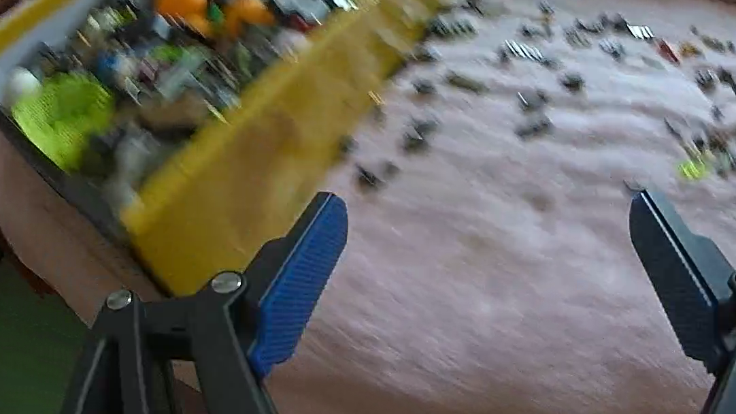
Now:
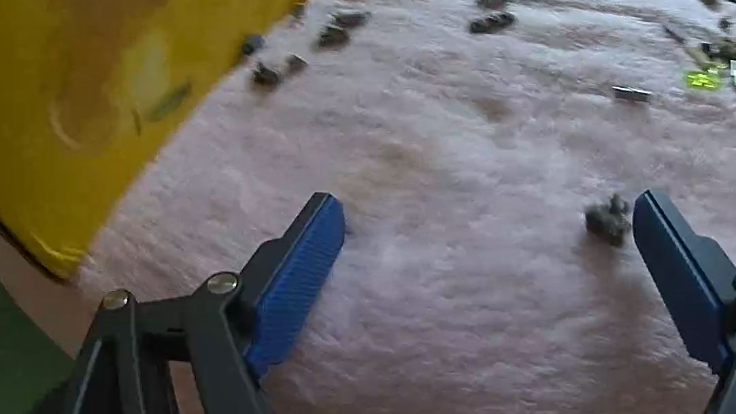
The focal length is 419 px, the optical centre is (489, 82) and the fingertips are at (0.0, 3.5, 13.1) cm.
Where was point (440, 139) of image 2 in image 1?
[507, 228]
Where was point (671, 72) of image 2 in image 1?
[668, 165]
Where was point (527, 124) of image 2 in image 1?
[564, 214]
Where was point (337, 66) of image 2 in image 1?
[424, 171]
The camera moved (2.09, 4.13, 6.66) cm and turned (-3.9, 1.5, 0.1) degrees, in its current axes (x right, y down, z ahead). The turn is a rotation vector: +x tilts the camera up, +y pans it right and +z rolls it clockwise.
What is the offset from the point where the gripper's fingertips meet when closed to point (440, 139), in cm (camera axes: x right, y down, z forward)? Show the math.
Match in image 1: (507, 228)
Lens distortion: too large to triangulate
Depth by eye ≈ 14.7 cm
Right of the camera = (x - centre x) * depth / focal length = (440 - 489) * 14.7 / 419 = -1.7 cm
Down from the camera = (y - centre y) * depth / focal length = (139 - 82) * 14.7 / 419 = 2.0 cm
From the fingertips = (right, down, depth) - fingertips = (-1.7, 2.0, 14.7) - (0.0, 3.5, 13.1) = (-1.7, -1.5, 1.6) cm
Between the fingers? no
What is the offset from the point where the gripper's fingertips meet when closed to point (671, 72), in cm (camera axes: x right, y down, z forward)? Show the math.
Match in image 1: (668, 165)
Lens distortion: too large to triangulate
Depth by eye ≈ 19.2 cm
Right of the camera ≈ 8.9 cm
Down from the camera ≈ -0.5 cm
From the fingertips = (right, down, depth) - fingertips = (8.9, -0.5, 19.2) - (0.0, 3.5, 13.1) = (8.9, -4.0, 6.1) cm
Between the fingers? no
